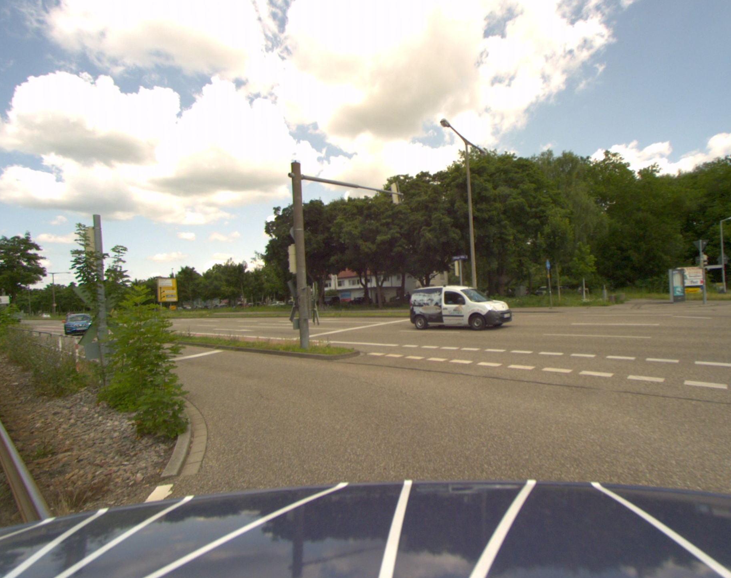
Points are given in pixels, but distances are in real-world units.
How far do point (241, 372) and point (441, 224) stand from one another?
23.0 m

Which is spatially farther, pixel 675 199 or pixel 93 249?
pixel 675 199

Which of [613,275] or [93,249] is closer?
[93,249]

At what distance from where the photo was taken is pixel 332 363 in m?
9.61

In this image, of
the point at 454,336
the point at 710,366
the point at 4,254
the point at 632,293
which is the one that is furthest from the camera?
the point at 4,254

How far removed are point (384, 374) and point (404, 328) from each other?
358 inches

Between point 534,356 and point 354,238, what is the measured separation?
95.7 feet

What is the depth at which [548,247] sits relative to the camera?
88.2 feet

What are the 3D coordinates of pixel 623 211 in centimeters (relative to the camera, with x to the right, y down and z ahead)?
(3695, -1112, 4816)

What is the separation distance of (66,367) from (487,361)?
896 cm

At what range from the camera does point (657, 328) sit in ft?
35.0

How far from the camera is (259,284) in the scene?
7399 centimetres

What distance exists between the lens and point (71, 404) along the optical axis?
7592 mm

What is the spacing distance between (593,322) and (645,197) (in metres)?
45.0

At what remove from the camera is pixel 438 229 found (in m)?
29.9

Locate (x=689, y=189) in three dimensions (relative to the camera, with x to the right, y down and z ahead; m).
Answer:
(39.76, -12.27, 40.40)

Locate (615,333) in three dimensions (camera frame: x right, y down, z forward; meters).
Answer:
(7.70, 1.38, 10.30)

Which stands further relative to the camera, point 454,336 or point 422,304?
point 422,304

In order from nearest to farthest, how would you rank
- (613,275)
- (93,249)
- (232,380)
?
(93,249), (232,380), (613,275)

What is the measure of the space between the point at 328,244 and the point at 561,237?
26.8 metres

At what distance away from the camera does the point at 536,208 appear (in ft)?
104

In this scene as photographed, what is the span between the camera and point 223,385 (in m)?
8.48

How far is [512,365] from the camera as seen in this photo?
7605 millimetres
